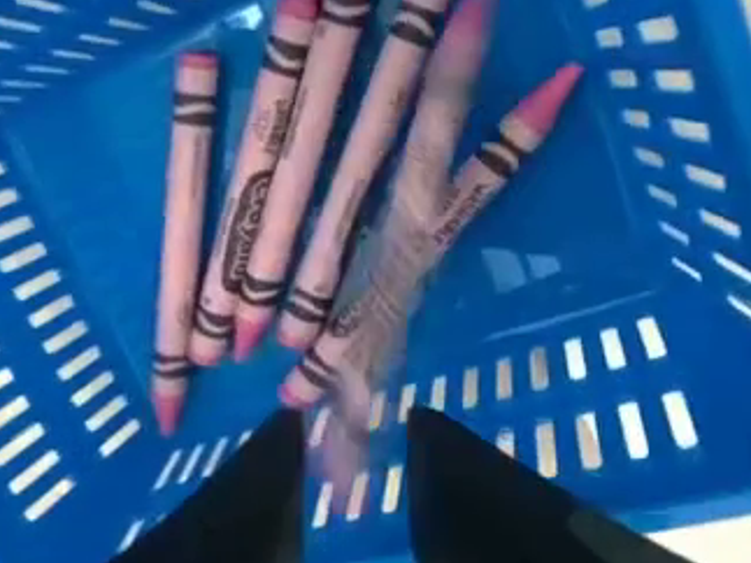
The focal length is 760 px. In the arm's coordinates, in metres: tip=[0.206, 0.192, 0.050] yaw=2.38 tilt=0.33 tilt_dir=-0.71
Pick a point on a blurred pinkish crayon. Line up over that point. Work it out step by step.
Blurred pinkish crayon: at (417, 231)
Spot straight below the gripper: (430, 301)
Gap right in the image ≈ -0.003 m
Gap up in the image ≈ 0.016 m
Image right, in the arm's axes = (cos(yaw), sin(yaw)) = (cos(2.38), sin(2.38)) = (-0.724, 0.690)
Image up, in the arm's axes = (-sin(yaw), cos(yaw)) = (-0.690, -0.724)
Move = gap right · image right + gap up · image up = -0.003 · (-0.724, 0.690) + 0.016 · (-0.690, -0.724) = (-0.009, -0.014) m
New position = tip + move = (0.206, 0.192) + (-0.009, -0.014) = (0.197, 0.178) m
Distance to move = √((-0.009)² + (-0.014)²) = 0.017 m
Lined up before moving (within 0.02 m)? 0.017 < 0.02, so yes
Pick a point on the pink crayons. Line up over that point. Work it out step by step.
Pink crayons: at (275, 184)
Spot straight below the gripper: (430, 301)
Gap right in the image ≈ -0.032 m
Gap up in the image ≈ 0.023 m
Image right, in the arm's axes = (cos(yaw), sin(yaw)) = (cos(2.38), sin(2.38)) = (-0.724, 0.690)
Image up, in the arm's axes = (-sin(yaw), cos(yaw)) = (-0.690, -0.724)
Move = gap right · image right + gap up · image up = -0.032 · (-0.724, 0.690) + 0.023 · (-0.690, -0.724) = (0.007, -0.039) m
New position = tip + move = (0.206, 0.192) + (0.007, -0.039) = (0.213, 0.153) m
Distance to move = √(0.007² + (-0.039)²) = 0.040 m
Lined up before moving (within 0.02 m)? 0.040 ≥ 0.02, so no
